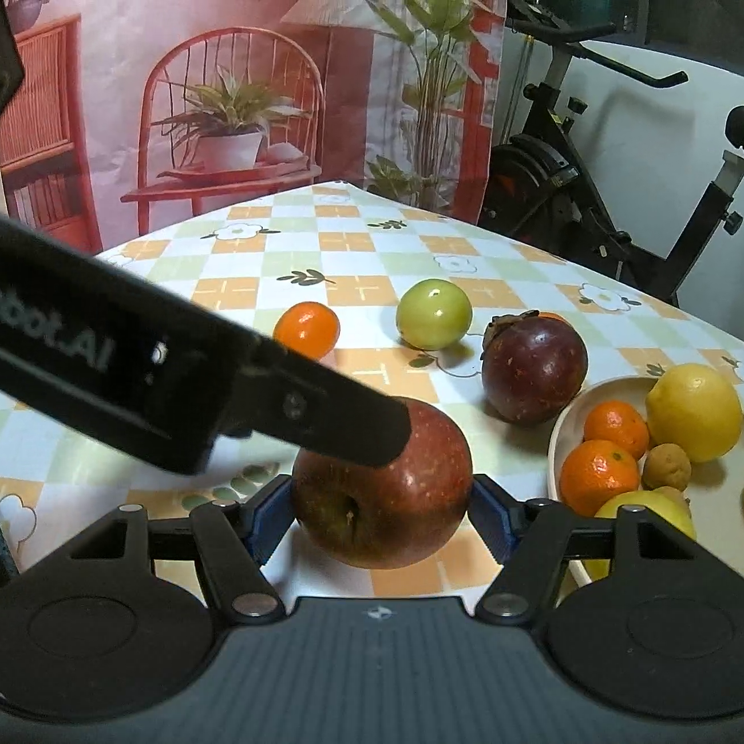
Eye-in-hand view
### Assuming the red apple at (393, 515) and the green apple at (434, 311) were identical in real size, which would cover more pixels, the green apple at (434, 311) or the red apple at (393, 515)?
the red apple

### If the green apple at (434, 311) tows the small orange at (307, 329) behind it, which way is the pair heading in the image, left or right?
right

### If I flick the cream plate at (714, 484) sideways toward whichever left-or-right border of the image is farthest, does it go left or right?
left

